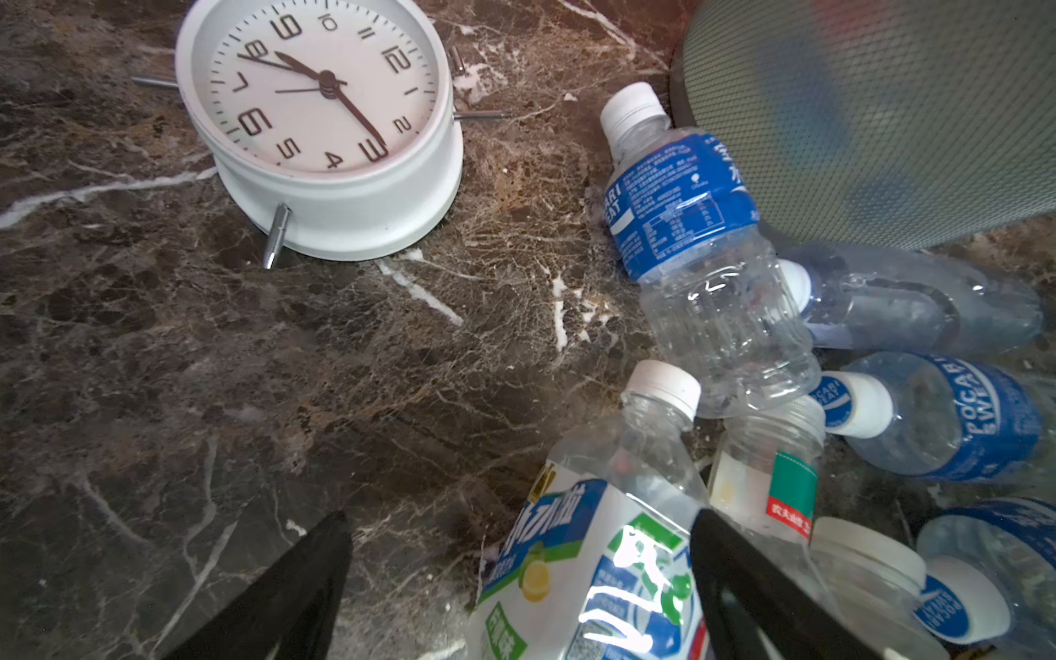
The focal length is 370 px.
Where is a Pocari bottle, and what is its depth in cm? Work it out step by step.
Location: (698, 257)
Opposite edges: (626, 87), (763, 409)
Apparent size = √((763 − 626)² + (409 − 87)²) = 350 px
True size ≈ 16.1 cm
Depth = focal length × true size / apparent size = 370 × 16.1 / 350 = 17.0 cm
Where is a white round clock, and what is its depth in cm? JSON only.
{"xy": [317, 83], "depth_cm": 15.6}
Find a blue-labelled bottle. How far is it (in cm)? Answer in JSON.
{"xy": [940, 418], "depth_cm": 17.5}
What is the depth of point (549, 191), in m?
0.220
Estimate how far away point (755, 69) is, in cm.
19.9
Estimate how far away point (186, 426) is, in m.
0.155
